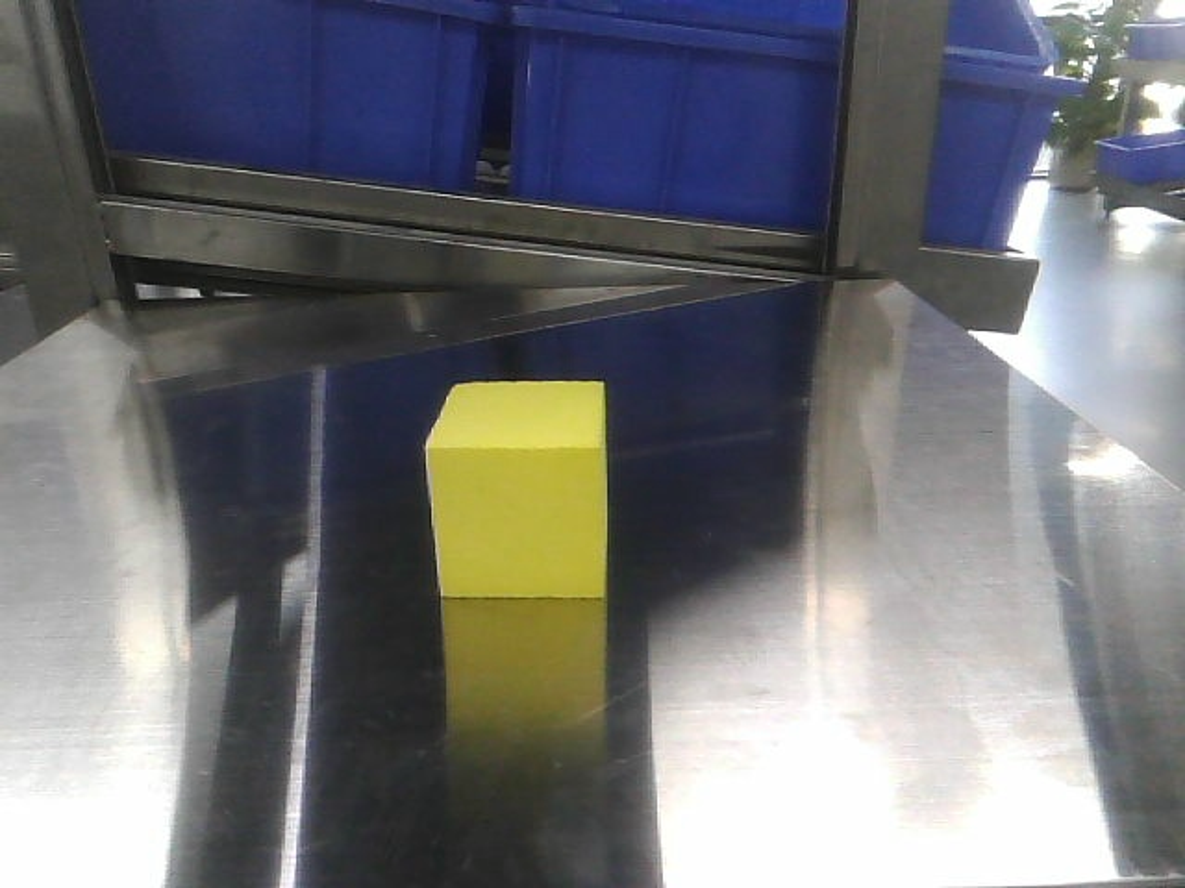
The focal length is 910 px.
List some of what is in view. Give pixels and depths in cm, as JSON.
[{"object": "yellow foam block", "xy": [517, 474], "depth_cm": 30.8}, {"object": "stainless steel shelf rack", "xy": [154, 271], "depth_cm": 78.2}]
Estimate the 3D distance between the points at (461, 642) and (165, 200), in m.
0.553
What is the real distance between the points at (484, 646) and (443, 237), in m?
0.483
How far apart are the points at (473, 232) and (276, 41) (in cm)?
22.1
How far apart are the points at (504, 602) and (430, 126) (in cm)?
56.1
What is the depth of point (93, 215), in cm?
68.6
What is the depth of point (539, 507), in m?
0.314
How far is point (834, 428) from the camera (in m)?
0.778
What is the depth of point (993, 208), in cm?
80.7
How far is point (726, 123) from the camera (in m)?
0.762
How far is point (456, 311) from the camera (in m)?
0.733
